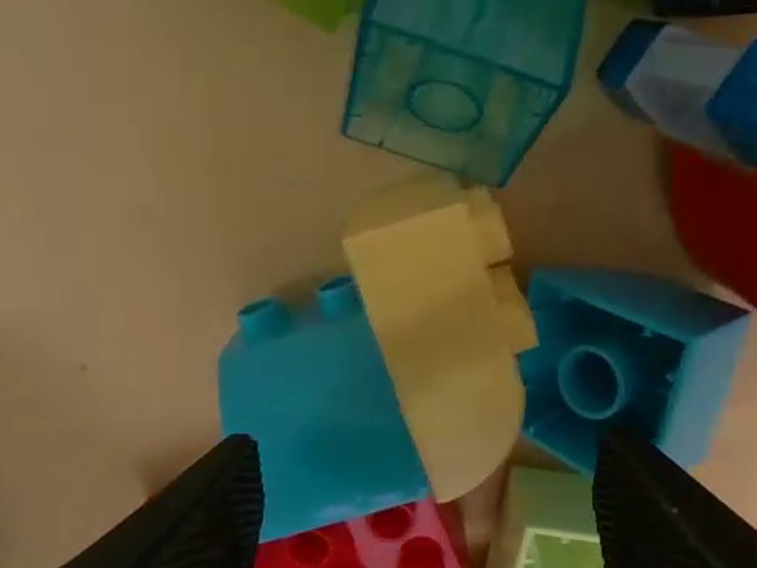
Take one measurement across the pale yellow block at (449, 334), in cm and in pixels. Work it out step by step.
True span ≈ 2.6 cm
Opposite edges: (385, 358), (527, 305)
Apparent span = sqrt((527 - 385)^2 + (358 - 305)^2) = 152 px
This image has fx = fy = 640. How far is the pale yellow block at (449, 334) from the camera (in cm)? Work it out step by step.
Distance = focal length * true span / apparent span = 640 * 2.6 / 152 = 10.9 cm
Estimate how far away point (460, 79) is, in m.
0.100
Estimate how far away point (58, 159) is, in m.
0.126
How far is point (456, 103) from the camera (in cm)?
10.5
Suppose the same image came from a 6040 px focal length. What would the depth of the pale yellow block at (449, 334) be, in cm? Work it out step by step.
Distance = focal length * true span / apparent span = 6040 * 2.6 / 152 = 103.3 cm
